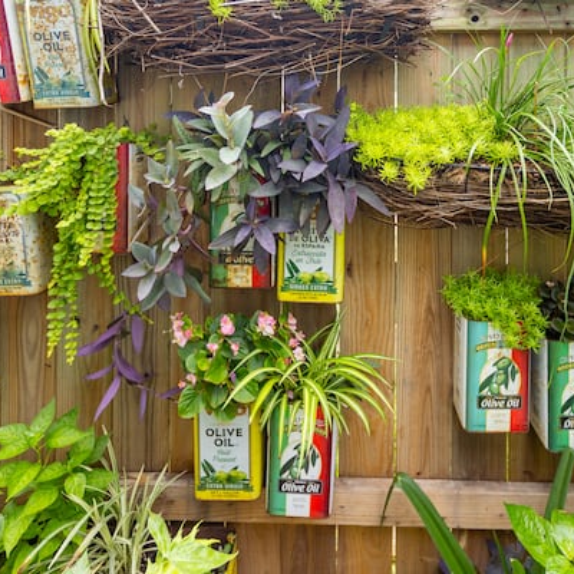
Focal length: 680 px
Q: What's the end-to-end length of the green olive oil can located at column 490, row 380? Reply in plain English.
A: Probably 23 centimetres.
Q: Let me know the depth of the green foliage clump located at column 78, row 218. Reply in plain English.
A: The camera is 135 centimetres from the green foliage clump located at column 78, row 218.
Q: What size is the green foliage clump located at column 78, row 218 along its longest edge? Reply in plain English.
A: Somewhere around 48 centimetres.
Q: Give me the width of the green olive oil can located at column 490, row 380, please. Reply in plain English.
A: I'd say 16 centimetres.
